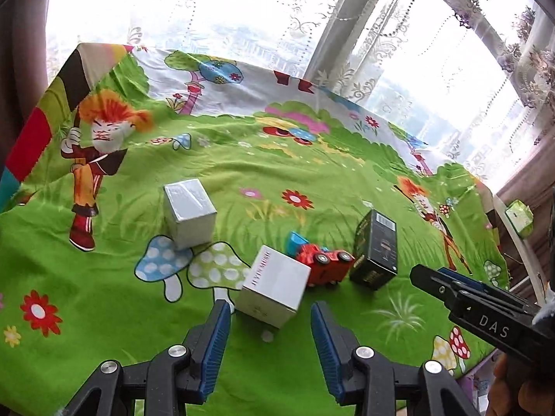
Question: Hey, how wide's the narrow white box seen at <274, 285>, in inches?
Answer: I'd estimate 1.6 inches.

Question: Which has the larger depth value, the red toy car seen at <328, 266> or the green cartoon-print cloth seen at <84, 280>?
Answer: The red toy car, by depth.

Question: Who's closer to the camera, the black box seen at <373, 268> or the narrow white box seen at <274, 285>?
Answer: The narrow white box is closer to the camera.

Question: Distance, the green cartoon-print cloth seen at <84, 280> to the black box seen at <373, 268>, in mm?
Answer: Looks like 259 millimetres.

